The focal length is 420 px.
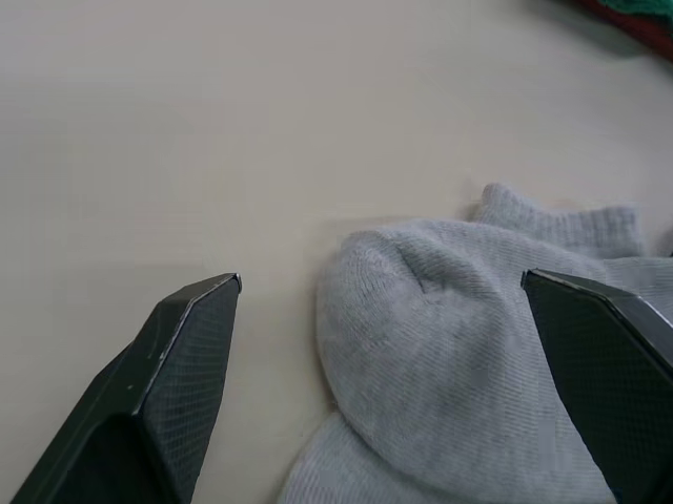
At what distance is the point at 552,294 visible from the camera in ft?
0.286

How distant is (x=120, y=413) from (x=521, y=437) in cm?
8.2

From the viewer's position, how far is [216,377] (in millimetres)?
81

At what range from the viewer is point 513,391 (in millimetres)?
94

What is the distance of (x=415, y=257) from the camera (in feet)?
0.369

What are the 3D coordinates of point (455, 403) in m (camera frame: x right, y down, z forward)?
(0.027, 0.035, 0.093)

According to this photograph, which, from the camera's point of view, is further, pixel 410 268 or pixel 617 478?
pixel 410 268

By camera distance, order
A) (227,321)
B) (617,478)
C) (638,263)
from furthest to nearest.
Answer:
1. (638,263)
2. (227,321)
3. (617,478)

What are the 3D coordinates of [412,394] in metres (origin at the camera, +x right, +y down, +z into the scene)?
(0.017, 0.033, 0.094)

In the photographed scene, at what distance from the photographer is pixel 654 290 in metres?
0.141

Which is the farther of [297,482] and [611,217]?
[611,217]

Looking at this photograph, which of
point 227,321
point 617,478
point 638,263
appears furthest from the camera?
point 638,263

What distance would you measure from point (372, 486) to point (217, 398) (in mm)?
40

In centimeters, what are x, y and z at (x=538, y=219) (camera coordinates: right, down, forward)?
(7.2, -1.1, 14.6)

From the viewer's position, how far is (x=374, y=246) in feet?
0.363

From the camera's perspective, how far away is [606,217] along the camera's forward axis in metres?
0.150

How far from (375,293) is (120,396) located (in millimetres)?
61

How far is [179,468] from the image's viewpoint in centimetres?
6.4

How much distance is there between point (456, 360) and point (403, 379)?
0.014 metres

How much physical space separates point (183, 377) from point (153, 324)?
1.1 centimetres

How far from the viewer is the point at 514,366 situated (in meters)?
0.096

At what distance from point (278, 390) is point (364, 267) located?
0.120ft

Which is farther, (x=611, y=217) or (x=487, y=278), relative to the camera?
(x=611, y=217)
